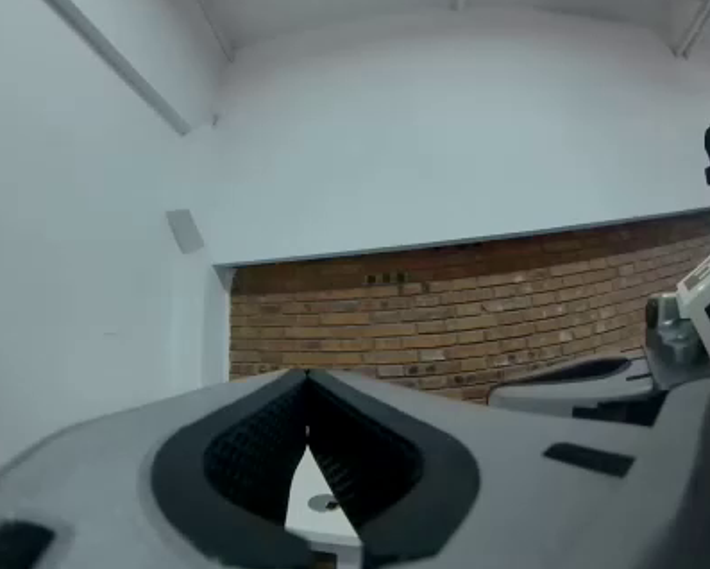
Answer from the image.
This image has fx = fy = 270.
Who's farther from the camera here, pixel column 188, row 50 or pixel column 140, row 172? pixel column 188, row 50
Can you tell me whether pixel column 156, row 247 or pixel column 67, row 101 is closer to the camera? pixel column 67, row 101
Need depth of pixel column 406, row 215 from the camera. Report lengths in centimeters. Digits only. 112.8
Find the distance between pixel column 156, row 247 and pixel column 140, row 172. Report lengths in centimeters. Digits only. 34.5
